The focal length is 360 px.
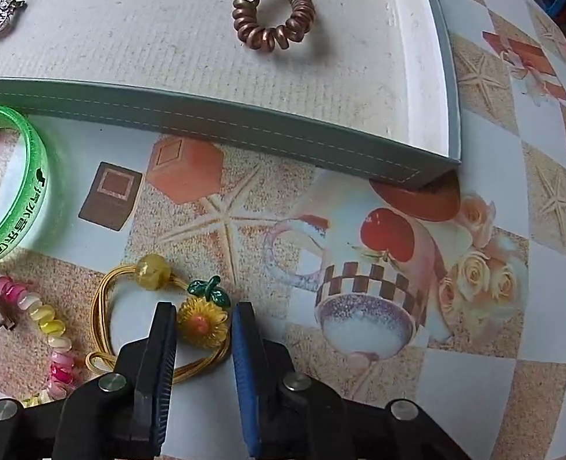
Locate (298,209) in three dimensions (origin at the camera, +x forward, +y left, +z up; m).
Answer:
(0.142, -0.006, 0.008)

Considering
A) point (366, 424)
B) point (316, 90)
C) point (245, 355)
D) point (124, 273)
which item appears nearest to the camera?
point (366, 424)

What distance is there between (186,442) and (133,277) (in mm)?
67

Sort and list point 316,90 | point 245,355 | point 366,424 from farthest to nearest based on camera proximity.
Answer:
point 316,90
point 245,355
point 366,424

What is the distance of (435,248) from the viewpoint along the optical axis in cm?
15.2

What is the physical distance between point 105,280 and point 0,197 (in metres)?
0.06

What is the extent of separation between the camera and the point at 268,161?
0.472ft

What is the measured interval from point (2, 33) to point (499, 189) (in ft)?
0.92

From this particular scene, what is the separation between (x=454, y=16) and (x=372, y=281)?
0.20 m

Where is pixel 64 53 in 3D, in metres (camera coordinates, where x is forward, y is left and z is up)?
(0.131, 0.099, 0.086)

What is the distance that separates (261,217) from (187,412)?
8.0 centimetres

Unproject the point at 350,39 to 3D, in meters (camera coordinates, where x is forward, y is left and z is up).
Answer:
(0.164, -0.040, 0.096)

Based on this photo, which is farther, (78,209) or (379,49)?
(379,49)

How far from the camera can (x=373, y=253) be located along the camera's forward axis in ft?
0.48

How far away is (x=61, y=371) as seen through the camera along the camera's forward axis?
0.341ft

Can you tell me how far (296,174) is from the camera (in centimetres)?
14.5

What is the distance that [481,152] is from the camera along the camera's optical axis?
171 mm

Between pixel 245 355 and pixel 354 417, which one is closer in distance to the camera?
pixel 354 417

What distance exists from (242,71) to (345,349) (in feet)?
0.41

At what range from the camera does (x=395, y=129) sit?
0.520 feet

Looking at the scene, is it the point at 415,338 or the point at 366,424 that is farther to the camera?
the point at 415,338

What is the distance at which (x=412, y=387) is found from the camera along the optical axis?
13.7cm

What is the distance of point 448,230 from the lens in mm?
155
